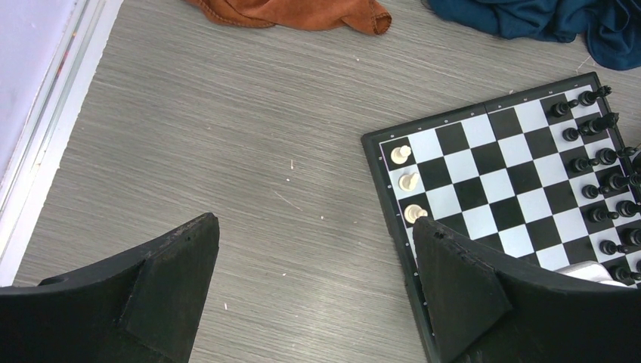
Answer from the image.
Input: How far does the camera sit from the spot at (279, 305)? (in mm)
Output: 346 millimeters.
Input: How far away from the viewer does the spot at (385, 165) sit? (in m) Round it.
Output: 0.35 meters.
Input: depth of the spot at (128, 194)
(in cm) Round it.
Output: 35 centimeters.
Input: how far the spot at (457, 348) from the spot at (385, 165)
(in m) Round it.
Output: 0.26 meters.
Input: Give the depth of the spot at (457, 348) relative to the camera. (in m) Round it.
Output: 0.10 meters.
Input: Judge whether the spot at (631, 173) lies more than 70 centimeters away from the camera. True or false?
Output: False.
